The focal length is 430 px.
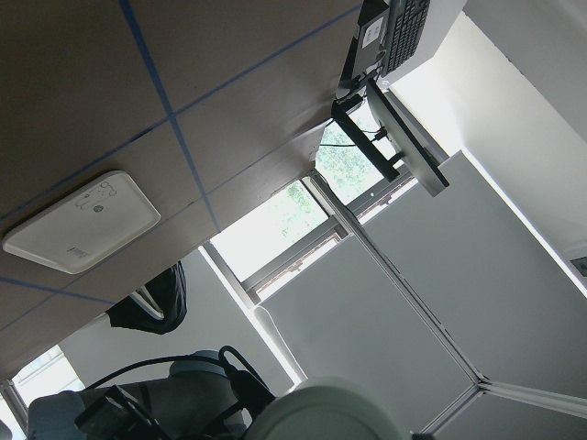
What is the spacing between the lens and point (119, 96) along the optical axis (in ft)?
1.84

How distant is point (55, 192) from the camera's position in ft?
2.12

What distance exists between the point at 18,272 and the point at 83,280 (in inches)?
9.32

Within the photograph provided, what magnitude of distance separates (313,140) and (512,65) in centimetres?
148.2

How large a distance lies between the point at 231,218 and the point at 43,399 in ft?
3.08

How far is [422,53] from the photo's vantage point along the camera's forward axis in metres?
1.59

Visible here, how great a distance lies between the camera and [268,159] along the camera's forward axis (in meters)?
1.14

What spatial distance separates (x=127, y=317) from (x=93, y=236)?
50.12 inches

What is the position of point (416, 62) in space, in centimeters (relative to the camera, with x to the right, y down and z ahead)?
(47.6, -61.5, 164.4)

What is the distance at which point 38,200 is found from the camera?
634 millimetres

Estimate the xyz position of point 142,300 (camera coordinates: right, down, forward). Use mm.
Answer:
(-713, 371, 2013)

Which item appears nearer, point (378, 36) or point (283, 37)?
point (283, 37)

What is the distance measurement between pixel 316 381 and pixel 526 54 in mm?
2399

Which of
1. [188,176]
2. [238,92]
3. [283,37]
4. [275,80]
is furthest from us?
[188,176]

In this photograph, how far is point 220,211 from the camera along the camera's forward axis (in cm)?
124.2

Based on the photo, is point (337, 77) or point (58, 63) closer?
point (58, 63)

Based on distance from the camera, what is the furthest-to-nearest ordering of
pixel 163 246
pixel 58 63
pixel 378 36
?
pixel 163 246 > pixel 378 36 > pixel 58 63

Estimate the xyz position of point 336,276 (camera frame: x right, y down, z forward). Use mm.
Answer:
(253, 324, 2525)

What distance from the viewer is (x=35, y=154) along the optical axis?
548 mm

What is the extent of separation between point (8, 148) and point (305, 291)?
6.878 ft

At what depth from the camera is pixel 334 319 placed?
247.5 cm

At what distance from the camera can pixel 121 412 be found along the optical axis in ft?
0.89

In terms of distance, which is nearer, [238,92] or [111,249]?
[238,92]
